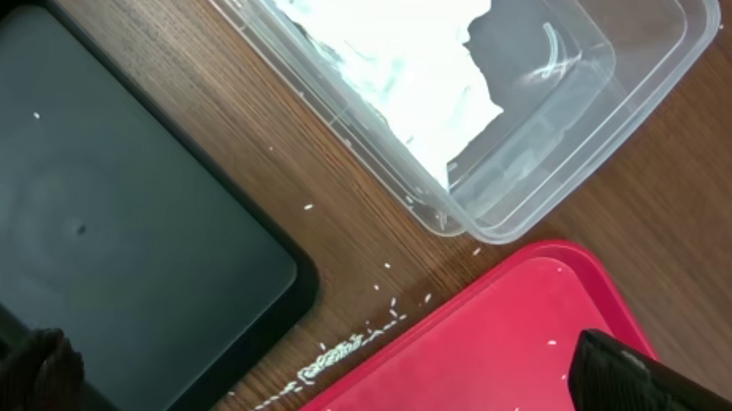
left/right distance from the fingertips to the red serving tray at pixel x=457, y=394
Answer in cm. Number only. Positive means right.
+9.3
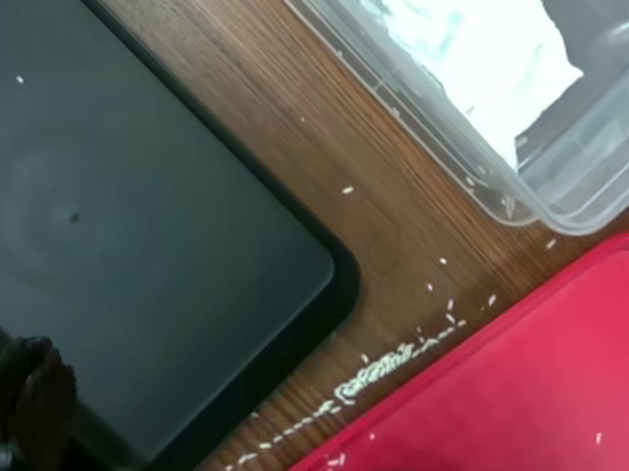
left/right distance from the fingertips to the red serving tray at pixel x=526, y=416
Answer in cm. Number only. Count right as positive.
+9.3
